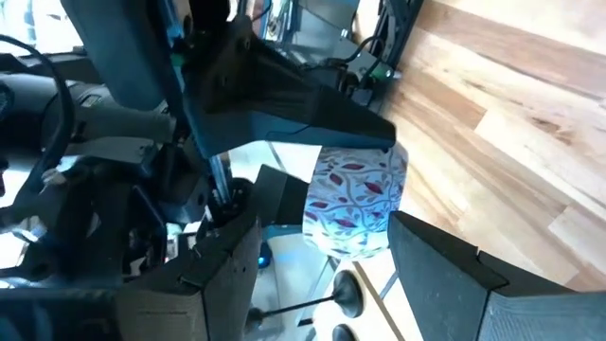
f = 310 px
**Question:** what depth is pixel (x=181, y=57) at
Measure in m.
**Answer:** 0.110m

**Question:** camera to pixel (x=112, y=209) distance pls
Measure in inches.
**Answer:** 5.0in

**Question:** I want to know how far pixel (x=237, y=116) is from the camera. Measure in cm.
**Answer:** 11.9cm

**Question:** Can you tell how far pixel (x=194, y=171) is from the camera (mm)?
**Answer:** 156mm

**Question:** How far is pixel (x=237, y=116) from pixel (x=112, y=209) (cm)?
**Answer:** 6.6cm

